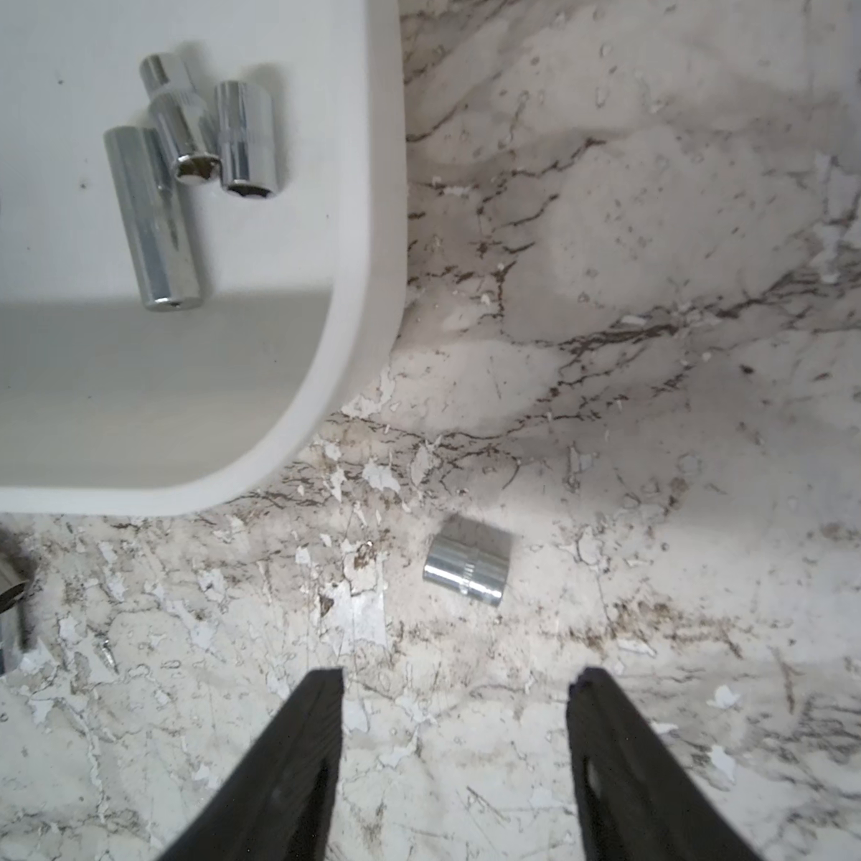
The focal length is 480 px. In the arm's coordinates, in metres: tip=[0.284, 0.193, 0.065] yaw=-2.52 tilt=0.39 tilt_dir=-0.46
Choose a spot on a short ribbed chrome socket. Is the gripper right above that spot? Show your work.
Short ribbed chrome socket: at (466, 571)
Going straight down, the gripper lands at: (474, 594)
Gap right in the picture ≈ -0.003 m
Gap up in the picture ≈ 0.006 m
Picture right, in the arm's axes = (cos(yaw), sin(yaw)) = (cos(-2.52), sin(-2.52)) = (-0.813, -0.582)
Picture up, in the arm's axes = (-sin(yaw), cos(yaw)) = (0.582, -0.813)
Move = gap right · picture right + gap up · picture up = -0.003 · (-0.813, -0.582) + 0.006 · (0.582, -0.813) = (0.006, -0.003) m
Target = tip + move = (0.284, 0.193) + (0.006, -0.003) = (0.290, 0.190) m
Length of the move = √(0.006² + (-0.003)²) = 0.007 m
Lined up (within 0.02 m)? 0.007 < 0.02, so yes
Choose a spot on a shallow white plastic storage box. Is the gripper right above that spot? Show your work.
Shallow white plastic storage box: at (374, 223)
Going straight down, the gripper lands at: (474, 594)
Gap right in the picture ≈ -0.012 m
Gap up in the picture ≈ 0.083 m
Picture right, in the arm's axes = (cos(yaw), sin(yaw)) = (cos(-2.52), sin(-2.52)) = (-0.813, -0.582)
Picture up, in the arm's axes = (-sin(yaw), cos(yaw)) = (0.582, -0.813)
Move = gap right · picture right + gap up · picture up = -0.012 · (-0.813, -0.582) + 0.083 · (0.582, -0.813) = (0.058, -0.060) m
Target = tip + move = (0.284, 0.193) + (0.058, -0.060) = (0.342, 0.133) m
Length of the move = √(0.058² + (-0.060)²) = 0.083 m
Lined up (within 0.02 m)? 0.083 ≥ 0.02, so no
